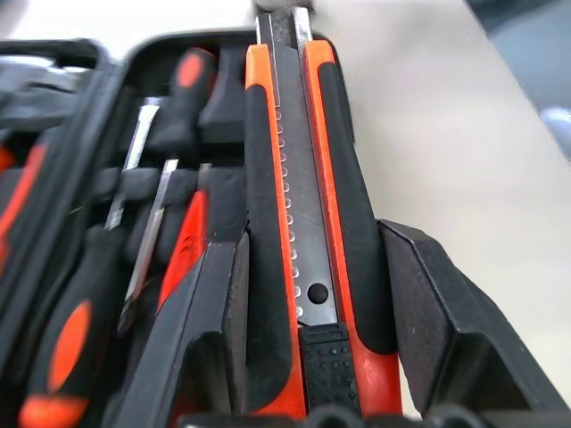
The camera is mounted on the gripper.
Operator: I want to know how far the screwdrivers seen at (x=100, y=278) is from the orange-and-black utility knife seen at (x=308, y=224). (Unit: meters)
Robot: around 0.108 m
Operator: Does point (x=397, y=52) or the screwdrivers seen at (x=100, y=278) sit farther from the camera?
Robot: point (x=397, y=52)
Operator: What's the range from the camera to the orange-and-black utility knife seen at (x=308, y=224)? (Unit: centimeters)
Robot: around 9.6 cm
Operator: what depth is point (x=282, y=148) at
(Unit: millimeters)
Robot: around 107 mm
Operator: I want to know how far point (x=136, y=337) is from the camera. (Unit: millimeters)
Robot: around 151 mm
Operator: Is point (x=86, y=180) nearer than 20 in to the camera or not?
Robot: yes
